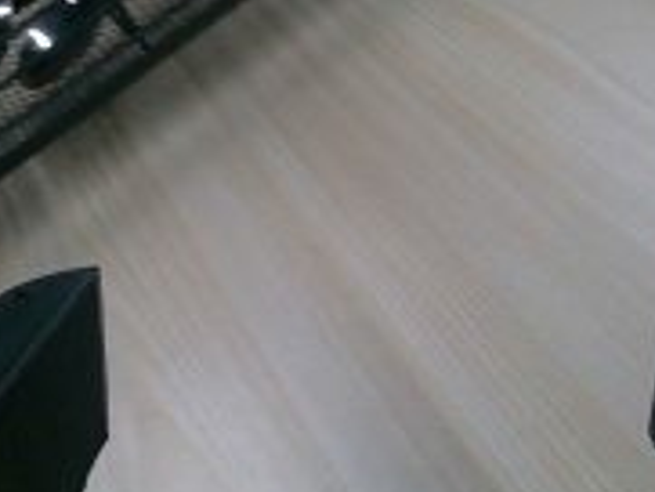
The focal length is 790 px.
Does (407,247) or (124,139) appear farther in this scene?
(124,139)

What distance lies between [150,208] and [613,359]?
149mm

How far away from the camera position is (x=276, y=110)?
260mm

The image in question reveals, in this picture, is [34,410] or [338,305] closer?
[34,410]

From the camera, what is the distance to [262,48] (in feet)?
0.917

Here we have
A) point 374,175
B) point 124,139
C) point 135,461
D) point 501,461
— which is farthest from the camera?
point 124,139

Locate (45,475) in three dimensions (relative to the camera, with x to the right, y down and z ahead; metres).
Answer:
(-0.028, 0.023, 0.077)

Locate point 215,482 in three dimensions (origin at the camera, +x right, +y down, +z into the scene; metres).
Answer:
(-0.028, 0.060, 0.196)

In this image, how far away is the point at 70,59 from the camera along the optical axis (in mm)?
263

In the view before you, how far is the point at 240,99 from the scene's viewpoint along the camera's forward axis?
26.9cm

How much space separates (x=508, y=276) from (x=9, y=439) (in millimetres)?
151

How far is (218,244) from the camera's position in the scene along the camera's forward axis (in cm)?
23.8

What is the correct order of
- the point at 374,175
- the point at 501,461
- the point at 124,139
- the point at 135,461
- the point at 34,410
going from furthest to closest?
the point at 124,139 → the point at 374,175 → the point at 135,461 → the point at 501,461 → the point at 34,410

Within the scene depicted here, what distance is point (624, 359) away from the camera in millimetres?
180

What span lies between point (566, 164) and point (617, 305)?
0.044 m

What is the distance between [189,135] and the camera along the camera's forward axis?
0.268 meters

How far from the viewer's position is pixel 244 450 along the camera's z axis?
199 millimetres

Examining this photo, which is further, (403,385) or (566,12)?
(566,12)

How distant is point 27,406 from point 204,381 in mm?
143

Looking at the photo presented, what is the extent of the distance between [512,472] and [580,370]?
0.093 feet

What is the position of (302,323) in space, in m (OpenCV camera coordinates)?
(-0.007, 0.021, 0.213)

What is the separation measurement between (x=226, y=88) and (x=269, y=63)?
17 mm

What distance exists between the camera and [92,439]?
0.298 feet
